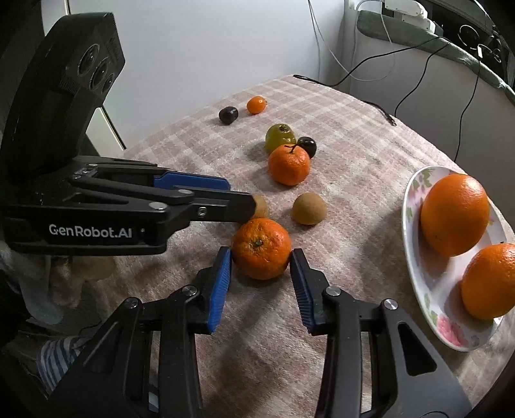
What's the grasp width for the kiwi @ (310, 208)? In millimeters, please. Roughly is fine. 27mm
How far away does the kiwi @ (310, 208) sit from the point where this was shot? In millimeters, please. Roughly is fine. 142mm
